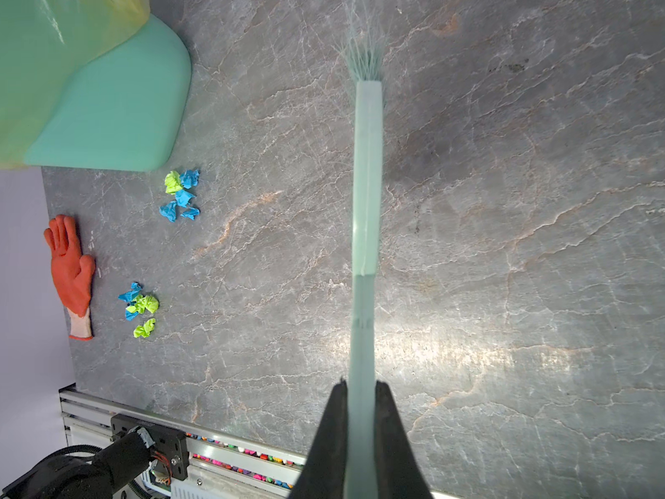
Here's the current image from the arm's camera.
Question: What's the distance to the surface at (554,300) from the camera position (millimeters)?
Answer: About 208 millimetres

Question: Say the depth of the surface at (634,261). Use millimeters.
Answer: About 181 millimetres

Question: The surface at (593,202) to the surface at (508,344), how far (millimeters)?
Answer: About 123 millimetres

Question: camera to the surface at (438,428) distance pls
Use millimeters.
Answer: About 267 millimetres

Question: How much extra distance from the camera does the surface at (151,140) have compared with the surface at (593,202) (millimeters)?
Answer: About 191 millimetres

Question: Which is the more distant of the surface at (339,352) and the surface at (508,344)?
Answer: The surface at (339,352)

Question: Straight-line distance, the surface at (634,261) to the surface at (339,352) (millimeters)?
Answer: About 265 millimetres

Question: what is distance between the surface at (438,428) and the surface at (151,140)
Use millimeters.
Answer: About 458 millimetres

